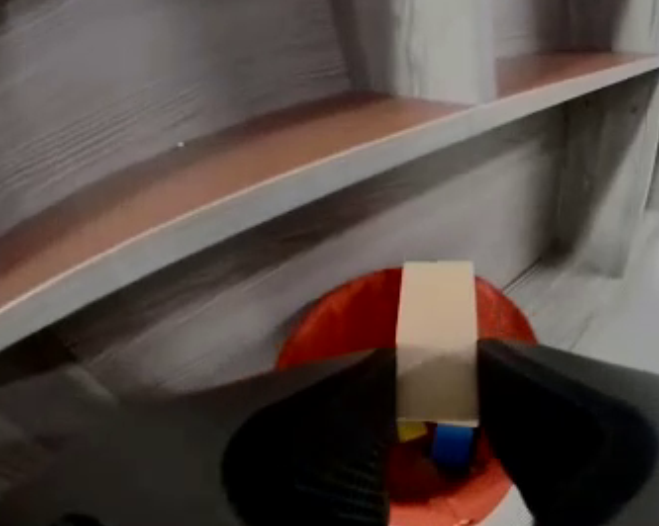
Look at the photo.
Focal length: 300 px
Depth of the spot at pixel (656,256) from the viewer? About 31.6 centimeters from the camera.
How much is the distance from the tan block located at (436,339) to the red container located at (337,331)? Roughly 16.6 centimeters.
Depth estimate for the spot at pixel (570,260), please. Maybe 39.6 centimeters.
